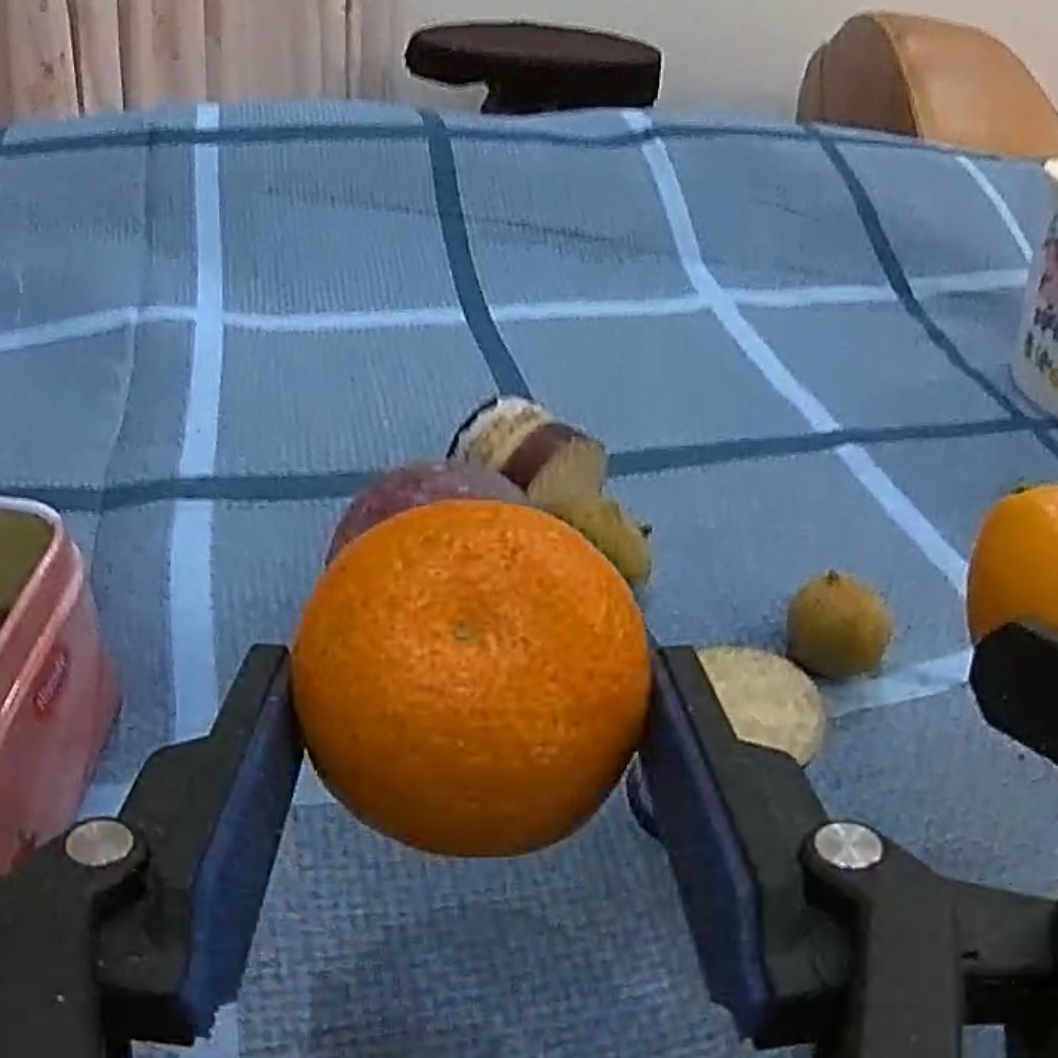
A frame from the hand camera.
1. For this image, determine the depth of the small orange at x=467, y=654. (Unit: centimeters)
Approximately 10.0 cm.
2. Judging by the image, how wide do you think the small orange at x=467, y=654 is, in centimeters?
Around 4.3 cm, I'd say.
